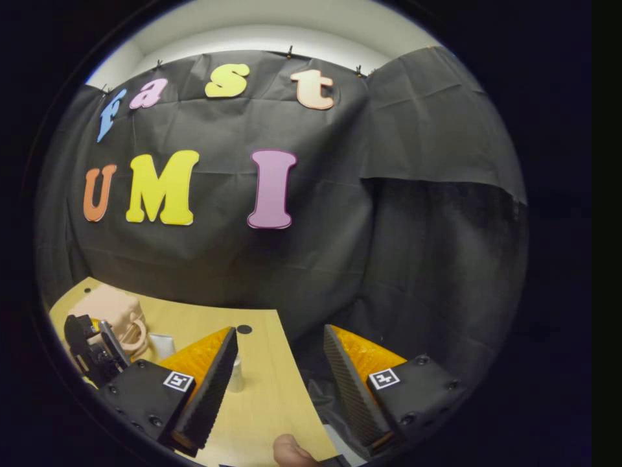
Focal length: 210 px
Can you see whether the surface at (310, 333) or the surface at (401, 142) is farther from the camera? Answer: the surface at (310, 333)
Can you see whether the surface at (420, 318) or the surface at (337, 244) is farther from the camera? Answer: the surface at (337, 244)
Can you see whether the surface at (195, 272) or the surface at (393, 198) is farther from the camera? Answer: the surface at (393, 198)
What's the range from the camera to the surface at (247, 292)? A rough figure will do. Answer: 78 cm
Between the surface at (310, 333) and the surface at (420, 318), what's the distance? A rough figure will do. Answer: 52 cm
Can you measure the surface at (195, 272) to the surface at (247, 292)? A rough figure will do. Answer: 22 cm
